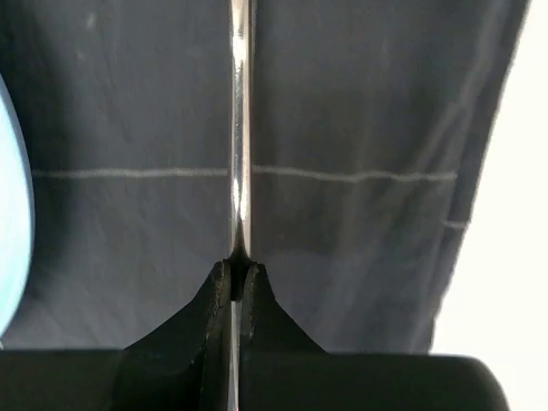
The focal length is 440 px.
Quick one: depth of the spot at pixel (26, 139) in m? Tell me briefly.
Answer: Relative to the camera, the spot at pixel (26, 139) sits at a depth of 0.131 m.
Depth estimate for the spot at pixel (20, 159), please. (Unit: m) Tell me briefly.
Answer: From the lens, the spot at pixel (20, 159) is about 0.128 m away.
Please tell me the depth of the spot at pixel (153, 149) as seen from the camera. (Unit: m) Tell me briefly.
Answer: Measured from the camera, the spot at pixel (153, 149) is 0.136 m away.
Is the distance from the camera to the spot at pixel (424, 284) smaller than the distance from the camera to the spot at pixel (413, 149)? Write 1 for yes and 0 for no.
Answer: 0
